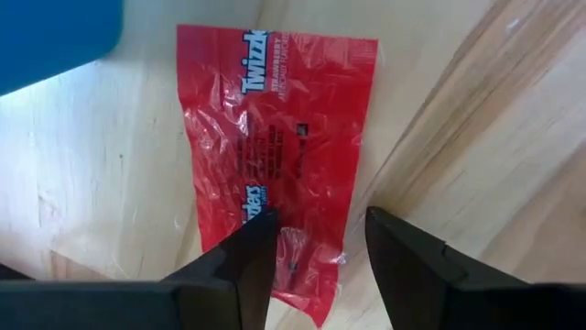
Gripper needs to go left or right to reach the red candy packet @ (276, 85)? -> left
